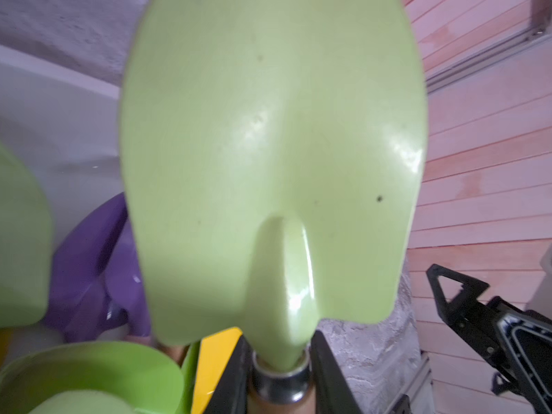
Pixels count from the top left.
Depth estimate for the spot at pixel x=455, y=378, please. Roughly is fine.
About 61cm.

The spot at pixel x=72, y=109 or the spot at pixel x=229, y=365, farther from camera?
It would be the spot at pixel x=72, y=109.

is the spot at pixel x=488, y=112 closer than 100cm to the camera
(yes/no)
yes

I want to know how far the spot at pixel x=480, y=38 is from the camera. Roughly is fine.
The depth is 57cm.

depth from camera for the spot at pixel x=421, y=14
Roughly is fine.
About 50cm from the camera.

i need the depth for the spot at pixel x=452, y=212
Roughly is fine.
Roughly 65cm.

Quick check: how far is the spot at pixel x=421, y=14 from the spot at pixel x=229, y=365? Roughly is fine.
Approximately 70cm.

